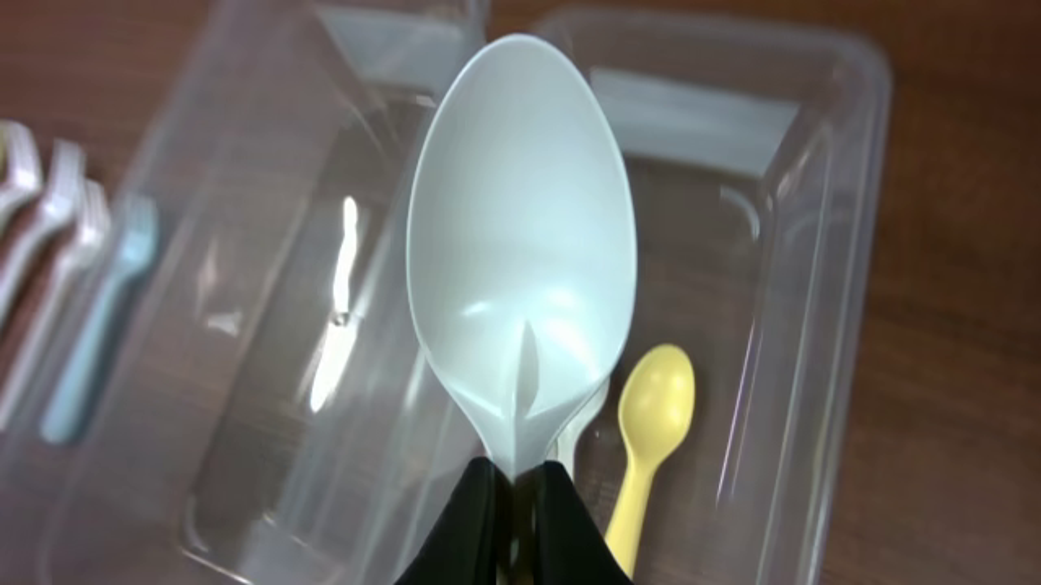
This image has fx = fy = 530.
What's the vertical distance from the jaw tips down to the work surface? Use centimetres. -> 17.8
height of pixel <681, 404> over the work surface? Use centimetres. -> 1.5
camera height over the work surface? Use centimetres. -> 27.7
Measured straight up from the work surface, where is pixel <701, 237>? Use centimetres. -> 0.0
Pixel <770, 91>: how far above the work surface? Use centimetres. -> 4.7
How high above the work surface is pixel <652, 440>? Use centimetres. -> 1.5
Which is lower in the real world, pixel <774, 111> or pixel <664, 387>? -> pixel <664, 387>
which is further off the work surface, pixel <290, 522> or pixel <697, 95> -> pixel <697, 95>
